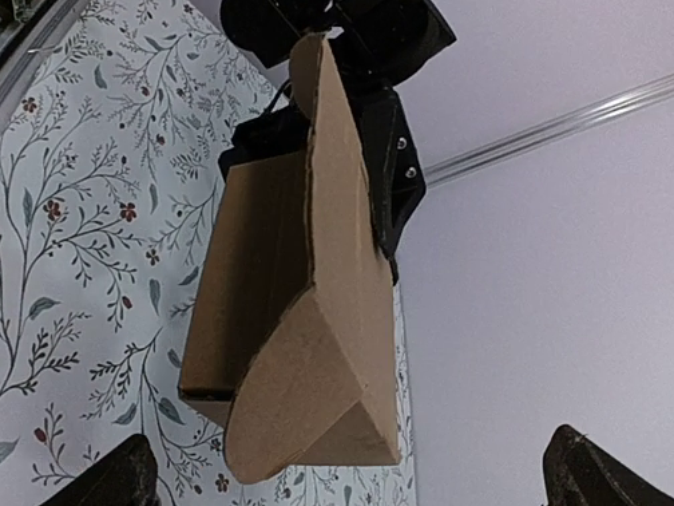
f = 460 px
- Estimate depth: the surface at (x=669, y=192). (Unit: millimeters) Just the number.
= 652
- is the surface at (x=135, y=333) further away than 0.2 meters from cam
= yes
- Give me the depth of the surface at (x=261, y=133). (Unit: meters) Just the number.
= 0.249
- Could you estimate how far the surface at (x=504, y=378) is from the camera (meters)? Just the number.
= 0.695
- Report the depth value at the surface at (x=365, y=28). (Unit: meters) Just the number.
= 0.278
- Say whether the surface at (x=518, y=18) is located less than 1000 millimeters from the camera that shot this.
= yes
